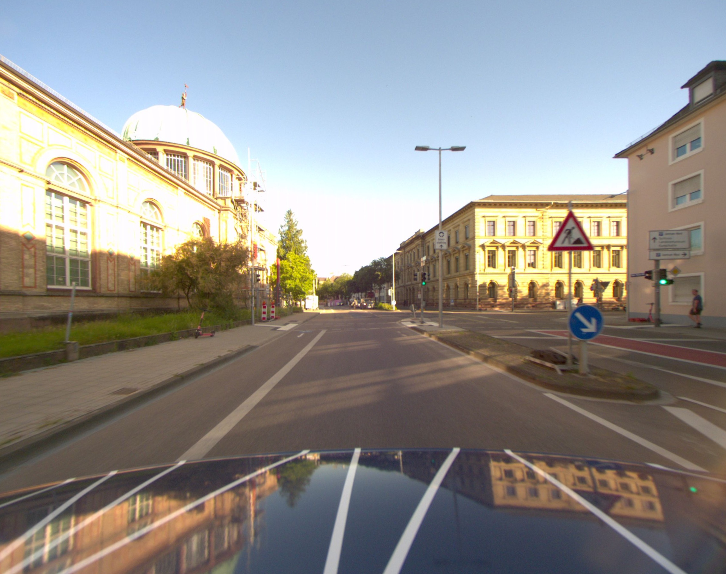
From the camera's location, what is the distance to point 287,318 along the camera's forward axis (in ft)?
81.3

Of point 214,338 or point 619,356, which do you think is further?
point 214,338

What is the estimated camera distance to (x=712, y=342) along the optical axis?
1086 centimetres

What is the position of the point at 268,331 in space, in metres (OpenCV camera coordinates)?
(-5.21, 2.45, 15.93)

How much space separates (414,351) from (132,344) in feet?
28.4

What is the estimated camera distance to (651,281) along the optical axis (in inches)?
718

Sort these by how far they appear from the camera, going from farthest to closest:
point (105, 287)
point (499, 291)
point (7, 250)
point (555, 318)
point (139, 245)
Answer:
point (499, 291), point (555, 318), point (139, 245), point (105, 287), point (7, 250)

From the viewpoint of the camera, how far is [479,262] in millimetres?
44584

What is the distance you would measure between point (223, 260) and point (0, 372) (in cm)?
1061

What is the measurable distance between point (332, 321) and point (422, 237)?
158 ft

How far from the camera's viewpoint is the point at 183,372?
6547mm

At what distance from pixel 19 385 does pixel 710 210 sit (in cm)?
2671

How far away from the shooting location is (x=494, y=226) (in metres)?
45.7

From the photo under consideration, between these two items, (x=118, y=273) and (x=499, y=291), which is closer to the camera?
(x=118, y=273)

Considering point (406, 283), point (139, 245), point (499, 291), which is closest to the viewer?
point (139, 245)

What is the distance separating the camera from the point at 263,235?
35463mm

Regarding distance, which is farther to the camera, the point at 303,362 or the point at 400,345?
the point at 400,345

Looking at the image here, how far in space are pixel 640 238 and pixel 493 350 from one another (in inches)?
731

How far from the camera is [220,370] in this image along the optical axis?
24.4 ft

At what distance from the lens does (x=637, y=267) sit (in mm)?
19215

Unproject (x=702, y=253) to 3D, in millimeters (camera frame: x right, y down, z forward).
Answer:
(17517, -1695, 15471)

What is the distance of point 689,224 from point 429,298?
47786 millimetres

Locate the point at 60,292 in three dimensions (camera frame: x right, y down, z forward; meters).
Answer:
(-13.06, 0.25, 12.38)
